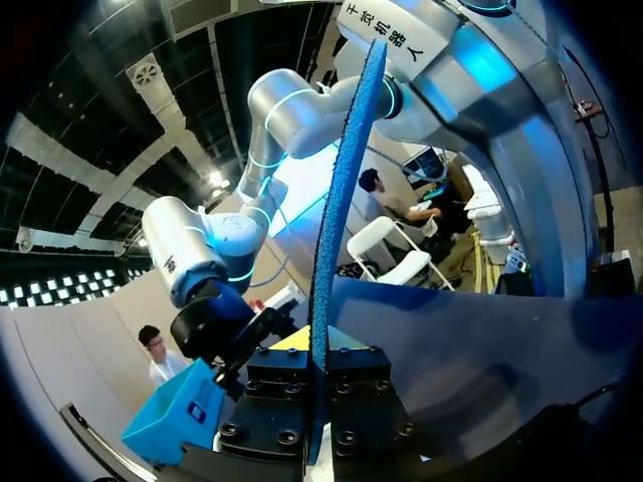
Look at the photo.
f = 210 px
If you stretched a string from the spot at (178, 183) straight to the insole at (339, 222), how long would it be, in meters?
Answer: About 5.924 m, straight-line.
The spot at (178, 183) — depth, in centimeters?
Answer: About 443.8 cm.
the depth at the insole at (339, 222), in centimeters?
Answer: Estimated at 7.1 cm.
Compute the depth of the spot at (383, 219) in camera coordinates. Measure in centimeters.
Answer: Its depth is about 162.2 cm.
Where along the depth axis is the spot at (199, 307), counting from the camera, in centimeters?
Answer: Roughly 16.3 cm.
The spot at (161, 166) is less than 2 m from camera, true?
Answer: No
